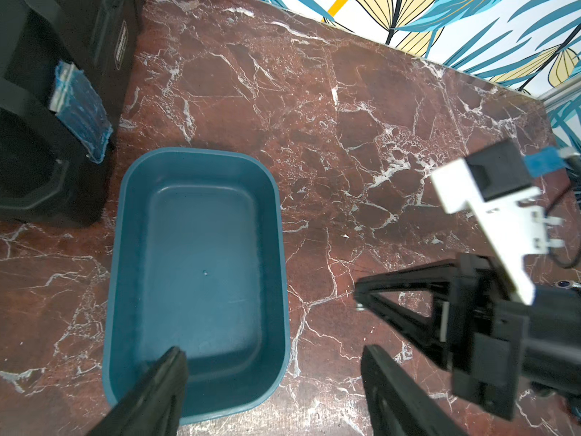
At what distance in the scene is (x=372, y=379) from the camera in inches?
3.45

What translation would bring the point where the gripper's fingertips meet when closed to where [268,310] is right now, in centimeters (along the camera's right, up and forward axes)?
(-2.0, -5.4, 19.7)

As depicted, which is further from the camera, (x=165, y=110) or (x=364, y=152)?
(x=364, y=152)

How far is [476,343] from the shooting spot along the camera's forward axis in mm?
150

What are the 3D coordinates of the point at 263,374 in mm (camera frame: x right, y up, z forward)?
(-29, -154, 255)

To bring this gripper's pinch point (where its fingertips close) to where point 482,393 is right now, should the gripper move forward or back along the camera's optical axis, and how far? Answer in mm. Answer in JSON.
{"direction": "forward", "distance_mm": 55}

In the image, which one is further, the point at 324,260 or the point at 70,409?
the point at 324,260

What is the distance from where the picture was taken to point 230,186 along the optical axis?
1.076 ft

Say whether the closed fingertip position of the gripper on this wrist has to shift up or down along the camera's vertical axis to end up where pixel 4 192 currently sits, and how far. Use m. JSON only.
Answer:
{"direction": "up", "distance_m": 0.067}

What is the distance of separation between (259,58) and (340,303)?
395mm

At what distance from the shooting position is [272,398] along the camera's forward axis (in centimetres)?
28.7

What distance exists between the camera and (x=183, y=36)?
1.230ft

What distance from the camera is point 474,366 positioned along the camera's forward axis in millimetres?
151

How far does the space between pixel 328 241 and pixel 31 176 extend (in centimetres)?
32.3

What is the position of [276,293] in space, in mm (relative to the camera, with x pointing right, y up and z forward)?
(-17, -80, 276)

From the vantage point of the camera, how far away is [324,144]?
1.363ft

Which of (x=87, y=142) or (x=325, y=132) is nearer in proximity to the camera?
(x=87, y=142)

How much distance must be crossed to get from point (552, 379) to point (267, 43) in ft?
1.67

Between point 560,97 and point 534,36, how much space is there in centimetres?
24.1

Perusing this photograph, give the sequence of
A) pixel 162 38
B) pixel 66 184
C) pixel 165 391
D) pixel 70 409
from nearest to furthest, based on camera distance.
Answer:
1. pixel 165 391
2. pixel 66 184
3. pixel 70 409
4. pixel 162 38

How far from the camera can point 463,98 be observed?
1.930 ft

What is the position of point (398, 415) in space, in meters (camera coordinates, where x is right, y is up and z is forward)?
(0.031, -0.053, 0.072)

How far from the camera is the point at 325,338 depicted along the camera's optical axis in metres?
0.33

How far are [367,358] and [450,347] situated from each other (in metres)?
0.12

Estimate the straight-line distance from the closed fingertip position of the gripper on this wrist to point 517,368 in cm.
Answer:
13.7

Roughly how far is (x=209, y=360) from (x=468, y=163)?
0.29 meters

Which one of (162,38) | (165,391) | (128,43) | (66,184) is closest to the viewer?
(165,391)
